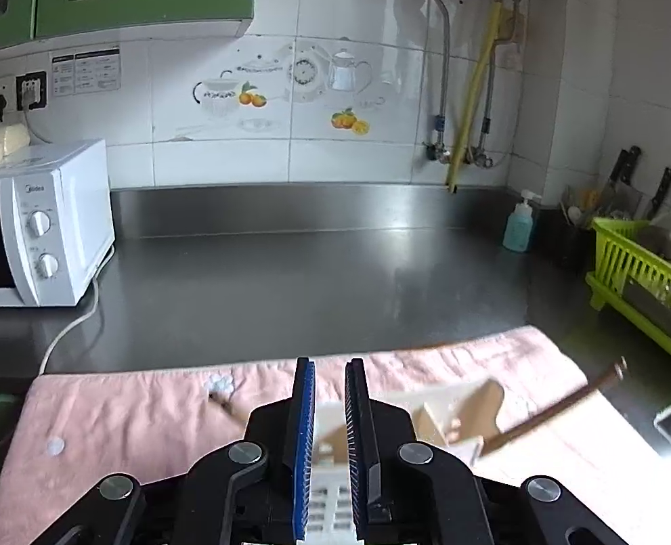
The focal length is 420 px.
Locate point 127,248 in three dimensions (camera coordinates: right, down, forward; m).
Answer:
(-0.483, -0.055, 0.886)

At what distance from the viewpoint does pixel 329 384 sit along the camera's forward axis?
51.6 cm

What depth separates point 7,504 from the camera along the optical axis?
279mm

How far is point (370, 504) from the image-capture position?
6.9cm

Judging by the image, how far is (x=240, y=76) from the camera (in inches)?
34.01

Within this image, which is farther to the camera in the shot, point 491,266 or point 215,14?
point 491,266

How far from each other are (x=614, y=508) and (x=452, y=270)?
63.2cm

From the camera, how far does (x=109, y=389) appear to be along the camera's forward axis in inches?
18.37

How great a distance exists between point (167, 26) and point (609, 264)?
0.956 metres

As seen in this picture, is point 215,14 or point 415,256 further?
point 415,256

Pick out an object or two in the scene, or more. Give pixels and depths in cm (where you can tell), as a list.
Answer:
- brown stick (563, 404): 25.0 cm
- white microwave (1, 228): 51.2 cm
- green dish rack (665, 289): 59.5 cm
- caddy (451, 424)
- soap bottle (519, 228): 102.8 cm

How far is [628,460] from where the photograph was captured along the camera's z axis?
1.296 feet

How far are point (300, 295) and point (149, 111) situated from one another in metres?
0.554

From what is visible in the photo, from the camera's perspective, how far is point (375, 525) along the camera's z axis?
0.214ft

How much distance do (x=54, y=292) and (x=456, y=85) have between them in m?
1.039

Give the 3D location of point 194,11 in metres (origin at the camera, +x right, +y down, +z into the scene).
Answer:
(-0.211, -0.393, 0.515)

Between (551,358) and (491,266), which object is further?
(491,266)

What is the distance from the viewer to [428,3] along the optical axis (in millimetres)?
876
